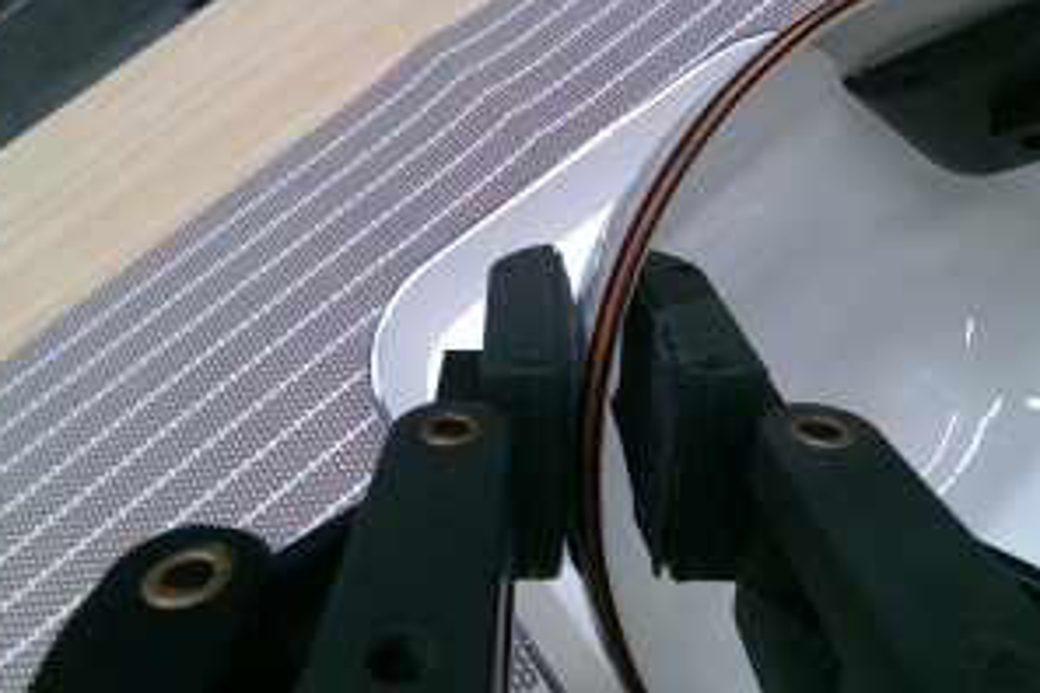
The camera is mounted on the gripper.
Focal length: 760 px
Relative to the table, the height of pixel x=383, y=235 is 0.0 cm.
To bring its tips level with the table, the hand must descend 6.6 cm.
